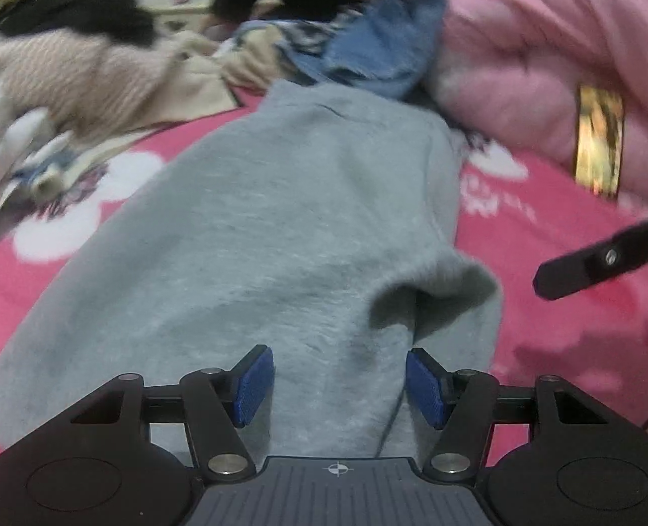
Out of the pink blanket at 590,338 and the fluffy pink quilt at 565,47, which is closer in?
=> The pink blanket.
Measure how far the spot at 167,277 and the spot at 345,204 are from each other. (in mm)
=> About 130 millimetres.
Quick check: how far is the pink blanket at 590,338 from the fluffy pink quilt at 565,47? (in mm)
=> About 379 millimetres.
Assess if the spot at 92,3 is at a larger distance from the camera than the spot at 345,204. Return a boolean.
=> True
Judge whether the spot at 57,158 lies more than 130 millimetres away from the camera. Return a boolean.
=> True
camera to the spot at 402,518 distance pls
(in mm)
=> About 49 millimetres.
